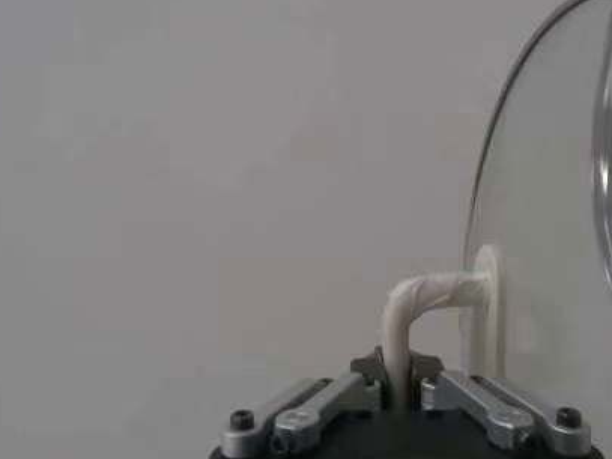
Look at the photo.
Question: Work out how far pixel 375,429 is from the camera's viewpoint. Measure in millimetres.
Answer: 160 mm

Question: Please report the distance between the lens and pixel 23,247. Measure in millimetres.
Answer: 573 mm

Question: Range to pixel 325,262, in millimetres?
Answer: 535 mm

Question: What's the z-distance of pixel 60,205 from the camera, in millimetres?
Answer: 571 mm

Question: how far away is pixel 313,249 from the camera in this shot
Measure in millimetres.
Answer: 537 mm

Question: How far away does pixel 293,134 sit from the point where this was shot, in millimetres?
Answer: 546 mm

